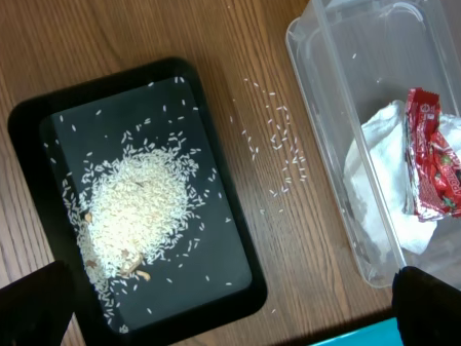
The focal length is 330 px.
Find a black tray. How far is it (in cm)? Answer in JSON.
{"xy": [195, 304], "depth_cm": 36.9}
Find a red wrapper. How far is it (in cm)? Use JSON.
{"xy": [442, 193], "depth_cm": 33.2}
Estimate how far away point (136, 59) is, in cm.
35.9
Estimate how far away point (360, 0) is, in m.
0.365
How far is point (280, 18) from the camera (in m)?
0.374
